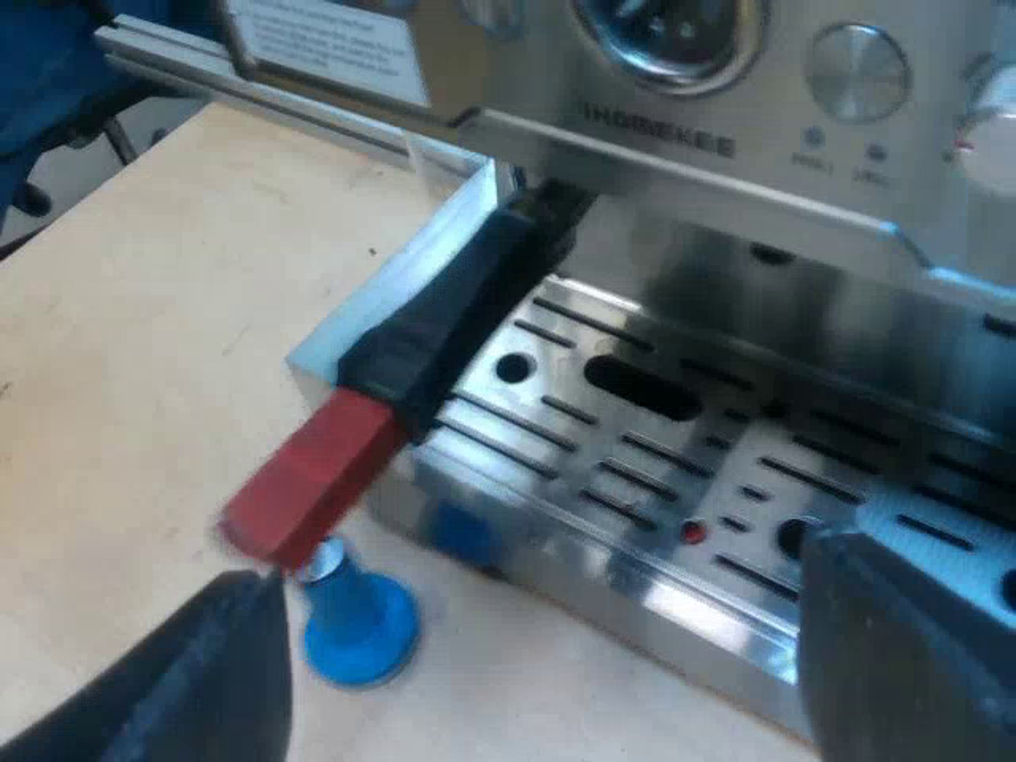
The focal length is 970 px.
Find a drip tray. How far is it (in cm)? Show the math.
Location: (637, 467)
Edges: (646, 651), (792, 367)
Apparent size = sqrt((792 - 646)**2 + (651 - 367)**2) = 319 px
Actual size ~ 13.4 cm
Distance = focal length * actual size / apparent size = 970 * 13.4 / 319 = 40.7 cm
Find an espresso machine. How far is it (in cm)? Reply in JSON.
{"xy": [759, 372], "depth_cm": 41.4}
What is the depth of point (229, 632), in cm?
9.3
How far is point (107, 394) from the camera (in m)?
0.55
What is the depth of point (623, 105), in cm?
22.0
